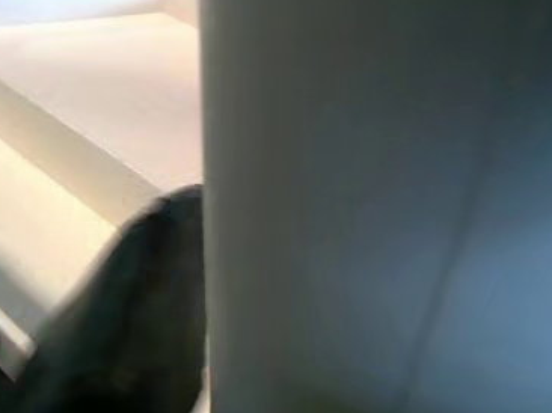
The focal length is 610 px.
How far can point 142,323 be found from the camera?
0.068m

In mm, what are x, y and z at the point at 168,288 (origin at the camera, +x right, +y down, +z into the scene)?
(-12, 9, 72)

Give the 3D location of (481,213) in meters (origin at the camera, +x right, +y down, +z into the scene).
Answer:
(0.017, 0.001, 0.051)

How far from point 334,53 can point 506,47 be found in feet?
0.042

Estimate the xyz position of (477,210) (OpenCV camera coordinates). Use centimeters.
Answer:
(1.7, 0.0, 5.0)

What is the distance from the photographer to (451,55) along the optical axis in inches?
1.70

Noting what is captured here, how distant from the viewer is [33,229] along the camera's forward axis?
166 mm

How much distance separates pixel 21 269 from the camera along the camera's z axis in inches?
6.13

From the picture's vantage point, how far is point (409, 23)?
4.3 cm

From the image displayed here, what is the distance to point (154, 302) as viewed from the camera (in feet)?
0.230

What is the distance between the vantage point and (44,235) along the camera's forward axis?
0.164 metres

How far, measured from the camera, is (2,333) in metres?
0.138

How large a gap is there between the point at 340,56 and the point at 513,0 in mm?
13

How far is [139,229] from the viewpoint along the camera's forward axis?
7.7cm
